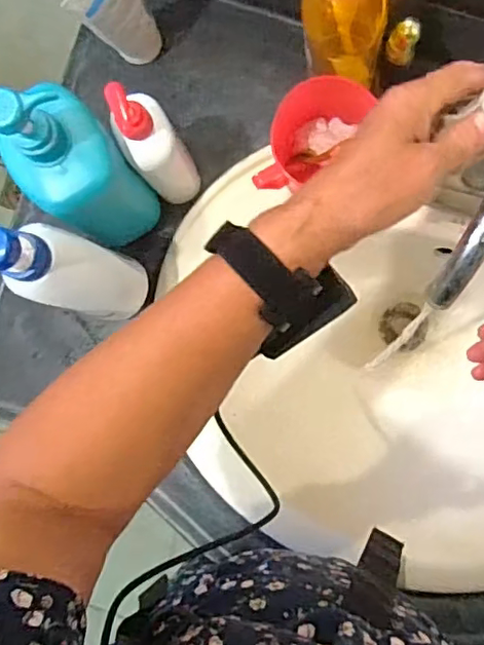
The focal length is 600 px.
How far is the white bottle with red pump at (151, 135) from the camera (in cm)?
53.9
